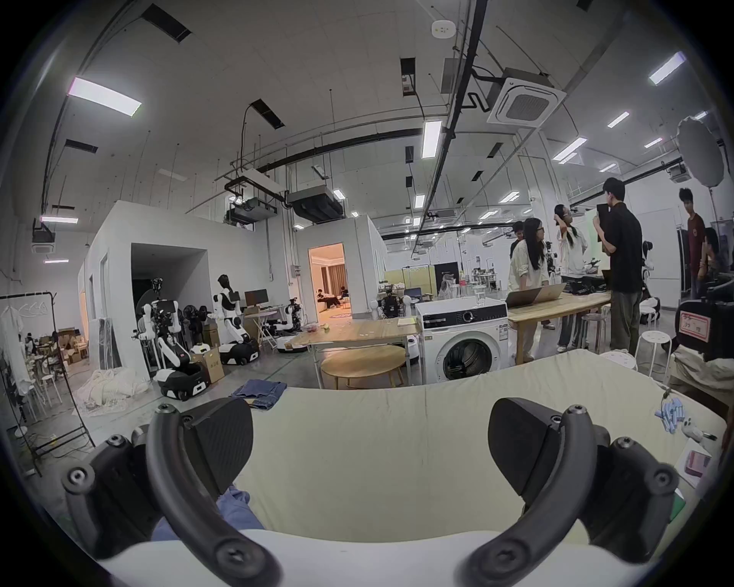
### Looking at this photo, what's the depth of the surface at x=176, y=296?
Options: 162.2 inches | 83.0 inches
162.2 inches

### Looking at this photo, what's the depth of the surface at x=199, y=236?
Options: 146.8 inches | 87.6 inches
146.8 inches

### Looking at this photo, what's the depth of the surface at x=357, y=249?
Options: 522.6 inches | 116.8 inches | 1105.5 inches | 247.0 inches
247.0 inches

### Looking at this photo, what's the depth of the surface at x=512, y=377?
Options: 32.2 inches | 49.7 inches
32.2 inches

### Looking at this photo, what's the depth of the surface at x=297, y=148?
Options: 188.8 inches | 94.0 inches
188.8 inches

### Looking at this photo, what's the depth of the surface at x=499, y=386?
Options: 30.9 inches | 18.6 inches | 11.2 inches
30.9 inches

